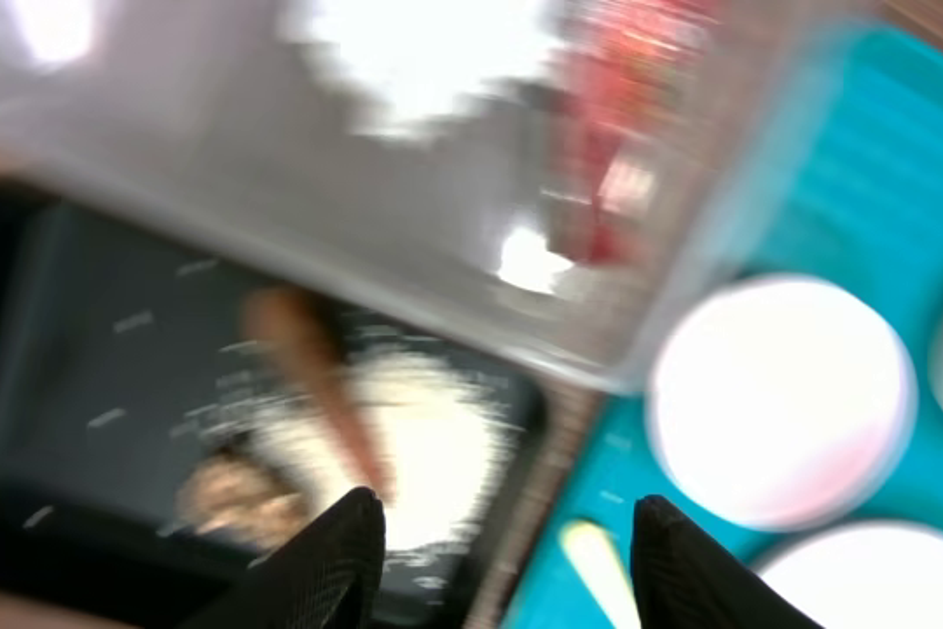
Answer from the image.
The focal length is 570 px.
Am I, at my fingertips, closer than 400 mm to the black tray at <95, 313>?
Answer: Yes.
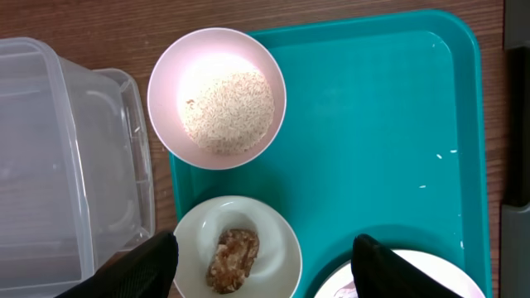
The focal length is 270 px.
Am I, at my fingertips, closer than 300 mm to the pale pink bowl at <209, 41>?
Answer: Yes.
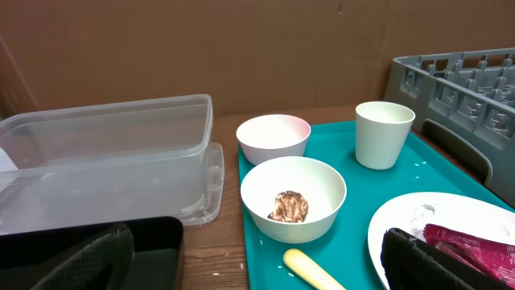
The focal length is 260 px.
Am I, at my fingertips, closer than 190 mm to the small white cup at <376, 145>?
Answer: No.
